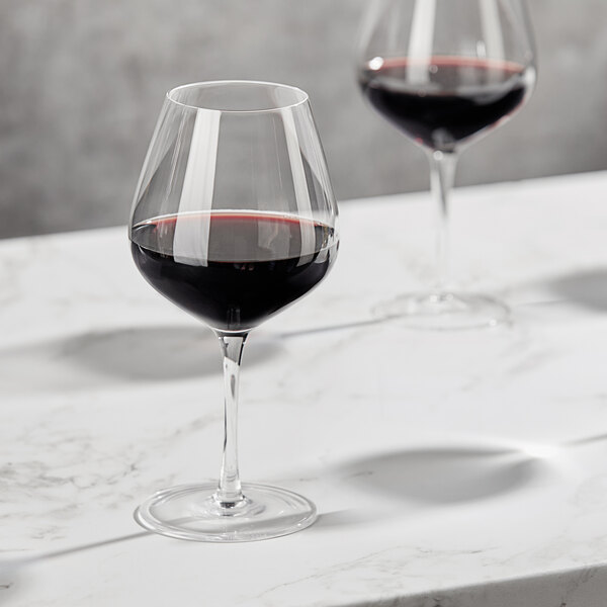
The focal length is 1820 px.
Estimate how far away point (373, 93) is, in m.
1.256
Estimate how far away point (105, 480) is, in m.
0.967
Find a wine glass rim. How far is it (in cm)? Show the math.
Pixel: (237, 82)
Opposite edges: (166, 94), (309, 97)
Apparent size = sqrt((309 - 166)^2 + (97 - 94)^2) = 143 px
Actual size: about 7.0 cm
Distance = focal length * actual size / apparent size = 1820 * 7.0 / 143 = 89.1 cm
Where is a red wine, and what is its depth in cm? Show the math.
Pixel: (232, 262)
Opposite edges: (135, 262), (329, 264)
Apparent size = sqrt((329 - 135)^2 + (264 - 262)^2) = 194 px
Actual size: about 9.5 cm
Distance = focal length * actual size / apparent size = 1820 * 9.5 / 194 = 89.1 cm
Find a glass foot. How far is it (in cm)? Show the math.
Pixel: (222, 521)
Opposite edges: (135, 513), (315, 513)
Apparent size = 315 - 135 = 180 px
Actual size: about 9.2 cm
Distance = focal length * actual size / apparent size = 1820 * 9.2 / 180 = 93.0 cm
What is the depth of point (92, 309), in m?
1.244
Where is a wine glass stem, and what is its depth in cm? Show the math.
Pixel: (231, 422)
Opposite edges: (229, 507), (233, 335)
Apparent size = sqrt((233 - 229)^2 + (507 - 335)^2) = 172 px
Actual size: about 8.8 cm
Distance = focal length * actual size / apparent size = 1820 * 8.8 / 172 = 93.1 cm
